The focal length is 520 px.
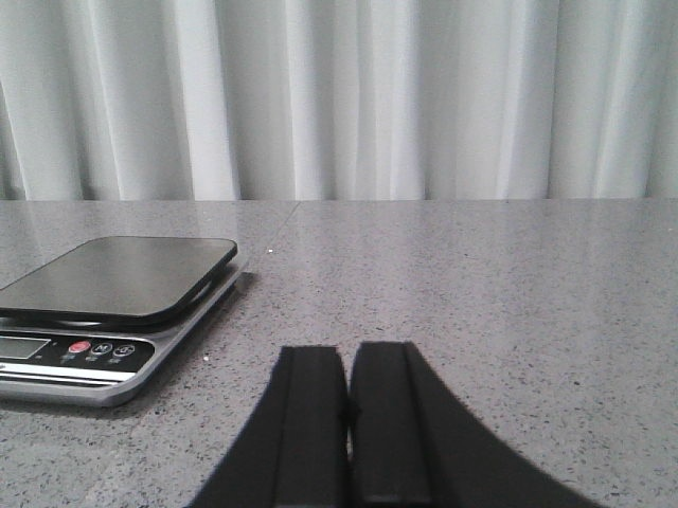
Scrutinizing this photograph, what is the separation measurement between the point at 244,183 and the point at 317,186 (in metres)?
0.114

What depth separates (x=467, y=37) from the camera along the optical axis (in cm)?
65.7

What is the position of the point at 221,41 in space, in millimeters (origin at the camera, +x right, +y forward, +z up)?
(-153, 709, 270)

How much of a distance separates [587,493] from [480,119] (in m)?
0.531

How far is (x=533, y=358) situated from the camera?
34.1 centimetres

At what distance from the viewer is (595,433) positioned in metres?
0.273

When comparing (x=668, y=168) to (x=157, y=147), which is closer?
(x=668, y=168)

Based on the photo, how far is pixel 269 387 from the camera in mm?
91

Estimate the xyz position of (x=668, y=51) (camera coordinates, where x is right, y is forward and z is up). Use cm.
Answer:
(39.5, 62.3, 22.6)

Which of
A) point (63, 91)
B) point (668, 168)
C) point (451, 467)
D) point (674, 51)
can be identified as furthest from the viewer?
point (63, 91)

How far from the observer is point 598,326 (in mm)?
377

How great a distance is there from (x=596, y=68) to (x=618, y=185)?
15.2 cm

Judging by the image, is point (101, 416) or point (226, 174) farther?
point (226, 174)

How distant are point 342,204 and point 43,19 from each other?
477 millimetres

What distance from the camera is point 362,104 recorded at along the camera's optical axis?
2.345ft

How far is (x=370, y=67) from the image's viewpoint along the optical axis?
2.286ft

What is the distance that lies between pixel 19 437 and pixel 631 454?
12.47 inches

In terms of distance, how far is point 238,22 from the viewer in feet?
2.323

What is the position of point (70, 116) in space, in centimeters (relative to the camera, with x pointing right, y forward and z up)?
(-38.6, 76.6, 18.2)

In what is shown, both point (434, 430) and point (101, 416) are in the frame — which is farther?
point (101, 416)

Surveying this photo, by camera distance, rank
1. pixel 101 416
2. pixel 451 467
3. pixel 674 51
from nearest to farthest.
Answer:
pixel 451 467 → pixel 101 416 → pixel 674 51

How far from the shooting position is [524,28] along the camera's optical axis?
61.9 cm

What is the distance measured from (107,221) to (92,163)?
0.576 ft
